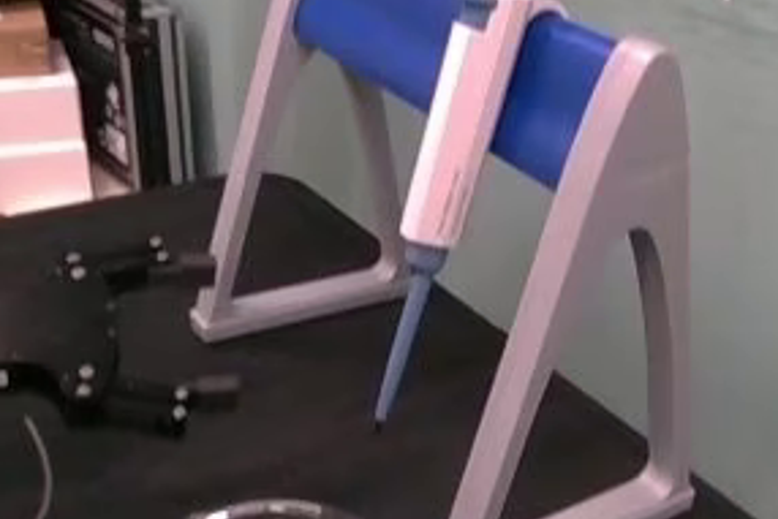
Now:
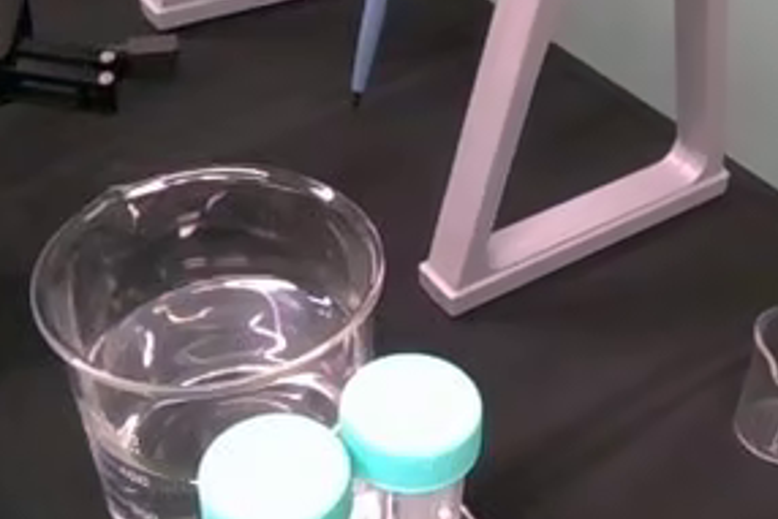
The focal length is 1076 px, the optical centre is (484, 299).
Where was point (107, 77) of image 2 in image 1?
[180, 411]
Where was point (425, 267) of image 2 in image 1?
out of view
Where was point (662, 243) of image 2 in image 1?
out of view
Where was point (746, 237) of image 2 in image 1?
out of view
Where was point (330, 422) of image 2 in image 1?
out of view
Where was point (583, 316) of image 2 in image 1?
out of view
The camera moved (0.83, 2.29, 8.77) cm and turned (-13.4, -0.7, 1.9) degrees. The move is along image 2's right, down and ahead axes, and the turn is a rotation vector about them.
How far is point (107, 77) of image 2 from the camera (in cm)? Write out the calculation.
Match in image 1: (180, 411)
Lens distortion: small
With the camera's turn undone = (180, 411) rotated by (13.4, 0.7, -1.9) degrees = (193, 168)
Parallax in y = 168 - 77 = 91 px
Pixels from centre = 168 - 299 = -131 px
Depth = (focal length × move down - pixels from centre × move ahead) / parallax = (1076 × 2.29 - (-131) × 8.77) / 91 = (2464.04 - (-1148.87)) / 91 = 3612.91 / 91 = 39.7 cm
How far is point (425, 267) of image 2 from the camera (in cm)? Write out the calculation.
Match in image 1: out of view, so can't triangulate
Depth by eye ≈ 45.6 cm
